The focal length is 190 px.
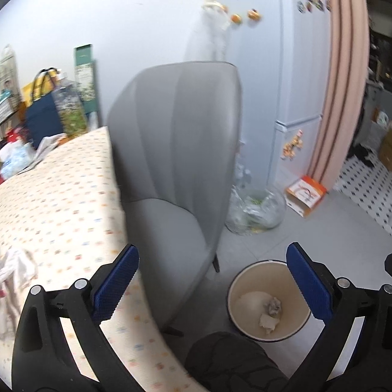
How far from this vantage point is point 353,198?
1.112 metres

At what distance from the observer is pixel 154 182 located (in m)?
0.665

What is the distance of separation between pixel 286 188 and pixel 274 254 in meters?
0.465

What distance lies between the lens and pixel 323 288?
0.058m

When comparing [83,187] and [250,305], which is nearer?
[83,187]

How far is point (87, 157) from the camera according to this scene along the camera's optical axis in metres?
0.388

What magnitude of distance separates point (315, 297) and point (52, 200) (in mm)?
402

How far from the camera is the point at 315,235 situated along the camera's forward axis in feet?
3.146

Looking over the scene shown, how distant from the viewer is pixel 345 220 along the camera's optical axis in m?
0.990

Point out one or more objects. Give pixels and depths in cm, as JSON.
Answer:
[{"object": "dotted tablecloth", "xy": [54, 199], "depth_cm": 28.4}, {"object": "white wad", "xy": [268, 322], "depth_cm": 52.1}, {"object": "round cream trash bin", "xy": [242, 283], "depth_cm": 53.4}, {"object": "grey chair", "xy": [175, 144], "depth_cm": 53.9}]

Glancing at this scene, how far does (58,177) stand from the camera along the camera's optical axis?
33.8 cm

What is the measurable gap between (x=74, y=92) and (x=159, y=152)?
35.9 centimetres

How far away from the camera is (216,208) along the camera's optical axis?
45.0 cm

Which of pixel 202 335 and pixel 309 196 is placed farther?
pixel 309 196

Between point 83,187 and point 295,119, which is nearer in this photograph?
point 83,187

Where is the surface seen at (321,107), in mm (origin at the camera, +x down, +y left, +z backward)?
(-547, -758, -851)

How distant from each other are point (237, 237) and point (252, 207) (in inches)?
8.19

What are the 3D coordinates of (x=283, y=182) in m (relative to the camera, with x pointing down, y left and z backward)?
(-0.087, -0.538, -1.062)
